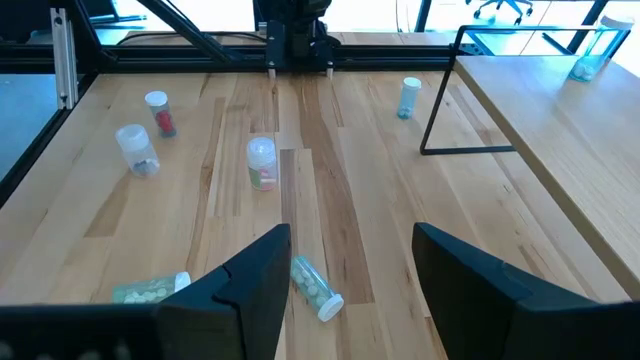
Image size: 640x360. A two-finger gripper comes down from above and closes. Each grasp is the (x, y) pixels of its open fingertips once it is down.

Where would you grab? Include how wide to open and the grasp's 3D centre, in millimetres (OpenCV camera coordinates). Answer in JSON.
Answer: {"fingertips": [[393, 95], [421, 102]], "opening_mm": 45, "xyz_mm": [127, -129, 513]}

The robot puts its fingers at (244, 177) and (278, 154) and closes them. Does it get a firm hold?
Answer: Yes

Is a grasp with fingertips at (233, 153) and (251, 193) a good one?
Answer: No

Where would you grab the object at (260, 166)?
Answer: [[240, 168], [284, 164]]

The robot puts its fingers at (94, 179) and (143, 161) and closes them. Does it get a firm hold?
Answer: No

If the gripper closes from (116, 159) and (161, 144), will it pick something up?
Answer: Yes

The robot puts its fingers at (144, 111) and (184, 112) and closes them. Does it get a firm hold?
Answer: Yes

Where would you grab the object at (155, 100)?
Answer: [[144, 120], [179, 111]]

